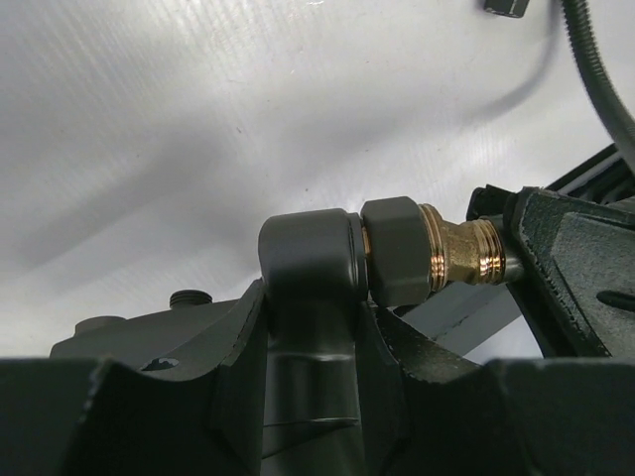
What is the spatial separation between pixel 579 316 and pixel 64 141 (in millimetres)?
221

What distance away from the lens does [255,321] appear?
10.3 centimetres

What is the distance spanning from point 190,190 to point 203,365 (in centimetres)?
16.5

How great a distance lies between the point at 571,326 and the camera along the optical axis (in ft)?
0.390

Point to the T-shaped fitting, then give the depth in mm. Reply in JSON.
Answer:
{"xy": [309, 248], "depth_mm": 119}

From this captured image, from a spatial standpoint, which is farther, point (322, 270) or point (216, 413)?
point (322, 270)

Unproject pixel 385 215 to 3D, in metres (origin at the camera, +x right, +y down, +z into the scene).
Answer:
(0.020, -0.009, 0.122)

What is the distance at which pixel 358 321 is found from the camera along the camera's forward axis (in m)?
0.126

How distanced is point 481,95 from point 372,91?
92mm

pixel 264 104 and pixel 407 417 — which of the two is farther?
pixel 264 104

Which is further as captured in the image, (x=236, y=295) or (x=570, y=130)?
(x=570, y=130)

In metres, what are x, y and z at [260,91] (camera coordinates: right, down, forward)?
(-0.032, -0.082, 0.209)

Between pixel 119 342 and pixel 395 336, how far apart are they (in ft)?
0.393

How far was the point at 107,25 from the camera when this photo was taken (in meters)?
0.166

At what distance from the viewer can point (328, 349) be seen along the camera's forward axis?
0.435 feet

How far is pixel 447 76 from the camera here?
0.255 meters

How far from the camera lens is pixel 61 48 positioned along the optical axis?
0.536 ft

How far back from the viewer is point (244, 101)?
20.8 centimetres
